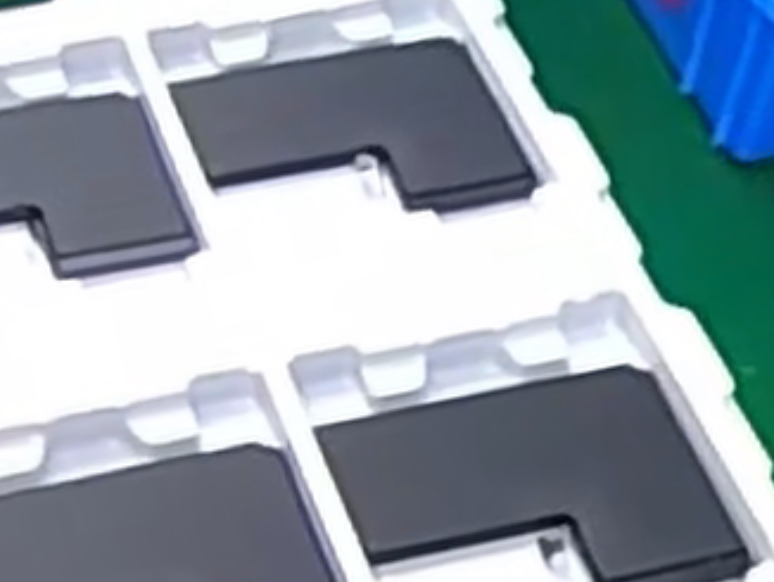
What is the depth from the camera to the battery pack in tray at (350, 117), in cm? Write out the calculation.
Edge pixels: (199, 154), (506, 116)
Real size across the line of sight ≈ 8.8 cm
Apparent size = √((506 − 199)² + (154 − 116)²) = 309 px
Focal length ≈ 1800 px
Distance from the camera = focal length × real size ÷ apparent size = 1800 × 8.8 ÷ 309 = 51.3 cm
